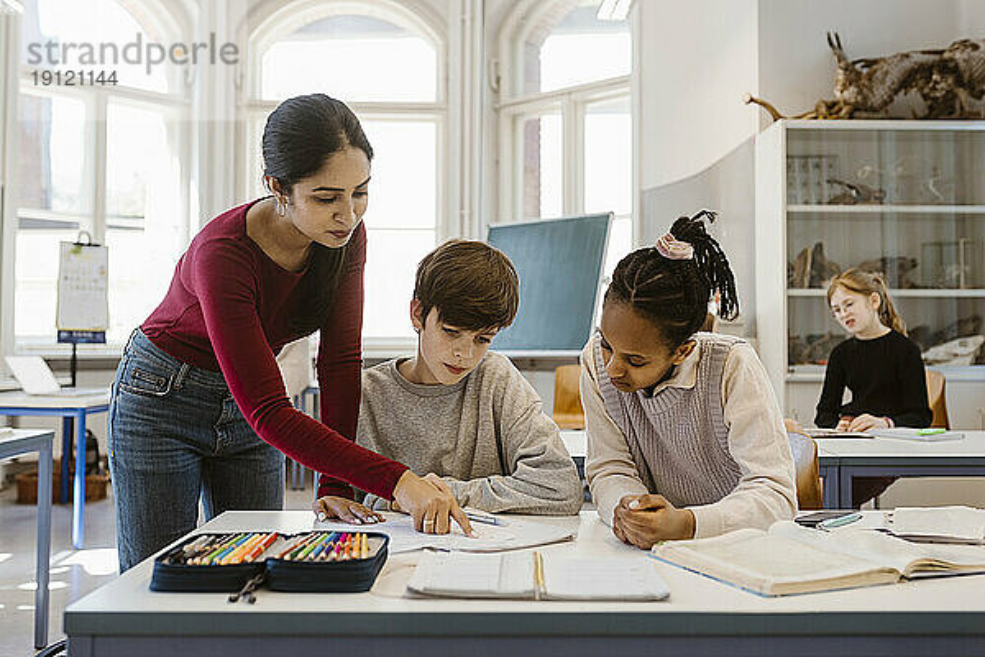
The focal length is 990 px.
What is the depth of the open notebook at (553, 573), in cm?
104.1
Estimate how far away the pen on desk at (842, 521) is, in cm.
143.2
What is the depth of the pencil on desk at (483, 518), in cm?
142.6
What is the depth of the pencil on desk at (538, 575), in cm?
105.3
